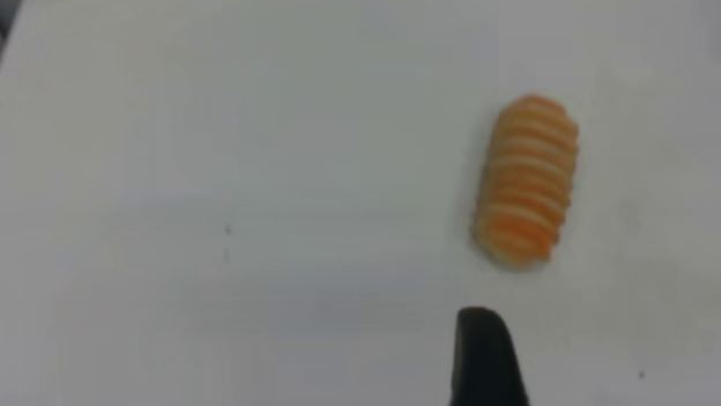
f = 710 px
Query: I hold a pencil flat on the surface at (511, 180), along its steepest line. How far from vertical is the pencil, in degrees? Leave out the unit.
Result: 70
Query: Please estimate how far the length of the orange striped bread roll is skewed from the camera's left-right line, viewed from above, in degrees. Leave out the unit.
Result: 74
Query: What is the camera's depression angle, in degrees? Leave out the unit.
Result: 57
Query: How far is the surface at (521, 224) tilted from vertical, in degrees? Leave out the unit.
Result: 74
